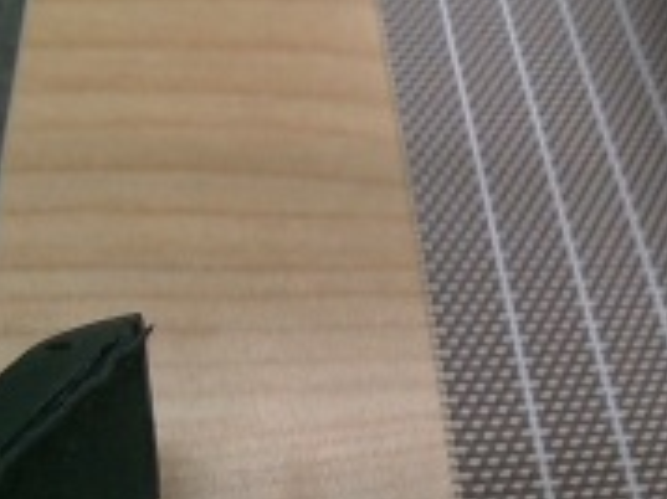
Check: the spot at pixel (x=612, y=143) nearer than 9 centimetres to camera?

No

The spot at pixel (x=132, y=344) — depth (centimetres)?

8.6 centimetres.

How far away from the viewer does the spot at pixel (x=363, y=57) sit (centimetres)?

Looks like 15.3 centimetres.

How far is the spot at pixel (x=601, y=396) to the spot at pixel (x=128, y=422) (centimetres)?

Somewhere around 7.1 centimetres.

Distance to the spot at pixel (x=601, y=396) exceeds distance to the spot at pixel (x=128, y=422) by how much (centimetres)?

Estimated 3.4 centimetres.

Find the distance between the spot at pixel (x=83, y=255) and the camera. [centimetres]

It's 12.5 centimetres away.

